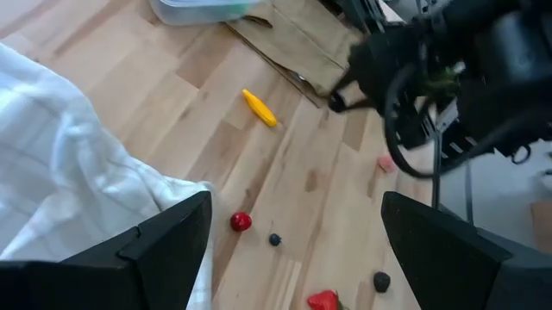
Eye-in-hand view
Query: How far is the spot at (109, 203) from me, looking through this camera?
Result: 23.2 cm.
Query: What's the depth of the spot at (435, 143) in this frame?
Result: 60.1 cm.
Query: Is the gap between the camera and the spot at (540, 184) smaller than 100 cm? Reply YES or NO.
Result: NO.
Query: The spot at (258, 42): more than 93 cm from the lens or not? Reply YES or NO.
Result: NO.
